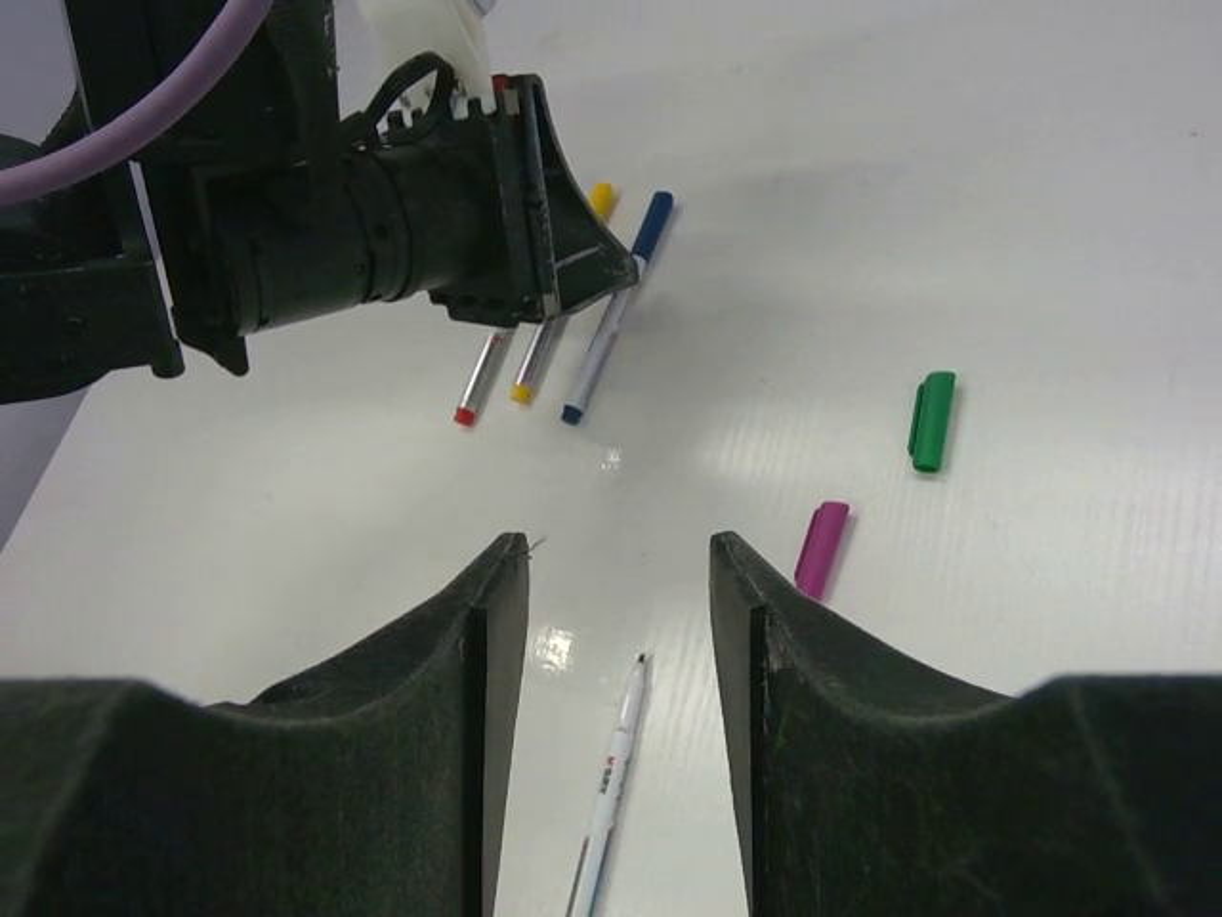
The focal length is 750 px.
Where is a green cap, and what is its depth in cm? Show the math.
Position in the image: (930, 421)
Edge pixels: (923, 472), (938, 372)
Apparent size = √((938 - 923)² + (472 - 372)²) = 101 px
Real size ≈ 4.3 cm
Distance from the camera = focal length × real size / apparent size = 750 × 4.3 / 101 = 31.9 cm
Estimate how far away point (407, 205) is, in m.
0.27
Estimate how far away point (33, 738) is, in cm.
3.4
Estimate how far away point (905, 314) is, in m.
0.34
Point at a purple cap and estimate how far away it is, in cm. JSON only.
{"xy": [821, 549], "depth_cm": 30.3}
